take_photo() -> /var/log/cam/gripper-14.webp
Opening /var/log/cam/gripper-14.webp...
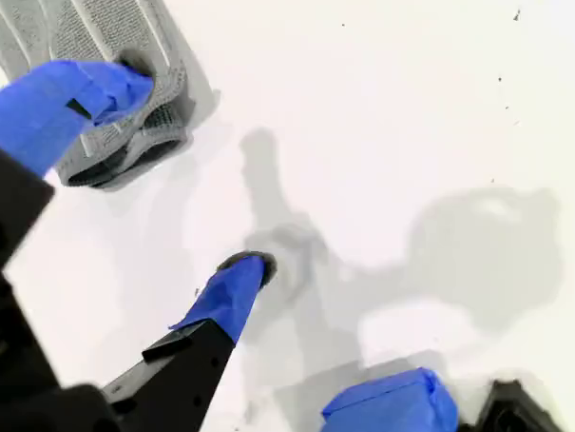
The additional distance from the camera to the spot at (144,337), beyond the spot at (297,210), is 0.032 m.
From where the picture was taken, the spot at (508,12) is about 0.142 m away.
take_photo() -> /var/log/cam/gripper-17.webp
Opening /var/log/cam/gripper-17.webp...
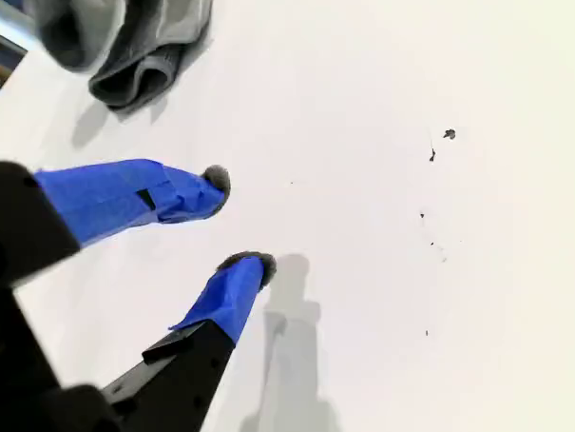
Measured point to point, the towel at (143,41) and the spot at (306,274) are 0.214 m apart.
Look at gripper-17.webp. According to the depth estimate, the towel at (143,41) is 0.287 m from the camera.
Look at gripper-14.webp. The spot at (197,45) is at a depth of 0.185 m.
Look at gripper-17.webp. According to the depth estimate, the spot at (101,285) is 0.256 m from the camera.
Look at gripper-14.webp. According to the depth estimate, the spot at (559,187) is 0.147 m from the camera.
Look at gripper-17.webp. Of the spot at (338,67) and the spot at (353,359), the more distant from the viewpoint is the spot at (338,67).
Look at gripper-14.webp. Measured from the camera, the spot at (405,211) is 0.165 m away.
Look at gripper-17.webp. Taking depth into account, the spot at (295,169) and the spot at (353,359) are 0.083 m apart.
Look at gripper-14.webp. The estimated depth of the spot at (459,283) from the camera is 0.163 m.
